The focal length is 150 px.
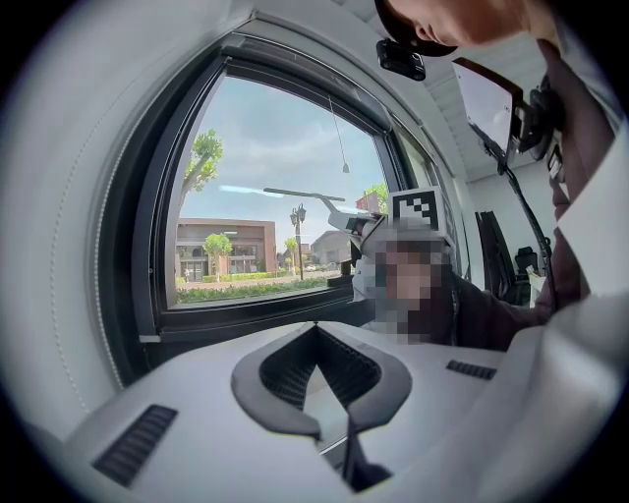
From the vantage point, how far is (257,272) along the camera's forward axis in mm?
300

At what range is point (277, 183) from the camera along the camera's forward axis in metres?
0.357

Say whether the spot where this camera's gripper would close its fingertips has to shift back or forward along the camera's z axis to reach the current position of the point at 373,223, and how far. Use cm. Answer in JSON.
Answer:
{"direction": "forward", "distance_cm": 8.9}

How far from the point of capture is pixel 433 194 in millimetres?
139

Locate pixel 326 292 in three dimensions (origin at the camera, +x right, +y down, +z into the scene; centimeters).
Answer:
(2.8, 9.1, 31.2)

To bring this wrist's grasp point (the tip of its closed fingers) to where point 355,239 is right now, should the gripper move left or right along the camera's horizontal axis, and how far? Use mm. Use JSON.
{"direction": "right", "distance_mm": 60}

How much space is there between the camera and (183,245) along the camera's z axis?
230mm

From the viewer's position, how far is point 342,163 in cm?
49.7

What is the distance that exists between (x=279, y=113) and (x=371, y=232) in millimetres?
522

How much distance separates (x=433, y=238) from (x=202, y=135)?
50.8cm

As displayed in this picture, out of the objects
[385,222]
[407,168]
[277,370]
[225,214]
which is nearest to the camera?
[277,370]

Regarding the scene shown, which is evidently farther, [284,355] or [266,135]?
[266,135]

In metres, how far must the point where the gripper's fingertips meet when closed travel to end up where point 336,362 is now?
0.036

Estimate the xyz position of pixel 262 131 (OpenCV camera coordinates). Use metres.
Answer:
(-0.148, -0.349, 0.352)

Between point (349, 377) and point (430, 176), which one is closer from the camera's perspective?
point (349, 377)

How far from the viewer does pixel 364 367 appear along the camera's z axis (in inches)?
2.38

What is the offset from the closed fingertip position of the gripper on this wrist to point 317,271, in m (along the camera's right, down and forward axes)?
(0.003, 0.002, 0.266)

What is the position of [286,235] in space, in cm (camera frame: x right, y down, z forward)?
(-6.5, -3.5, 34.9)

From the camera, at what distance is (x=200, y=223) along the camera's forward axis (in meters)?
0.254

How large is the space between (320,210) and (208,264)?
31.0cm

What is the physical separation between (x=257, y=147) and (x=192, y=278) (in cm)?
35.6

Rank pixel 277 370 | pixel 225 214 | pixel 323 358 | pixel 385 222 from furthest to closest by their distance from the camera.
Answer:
1. pixel 225 214
2. pixel 385 222
3. pixel 323 358
4. pixel 277 370

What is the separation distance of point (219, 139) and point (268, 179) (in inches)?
6.71

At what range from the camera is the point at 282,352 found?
0.228 feet

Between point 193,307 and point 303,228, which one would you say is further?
point 303,228

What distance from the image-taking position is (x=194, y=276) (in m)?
0.233

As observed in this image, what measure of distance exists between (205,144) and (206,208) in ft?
0.576
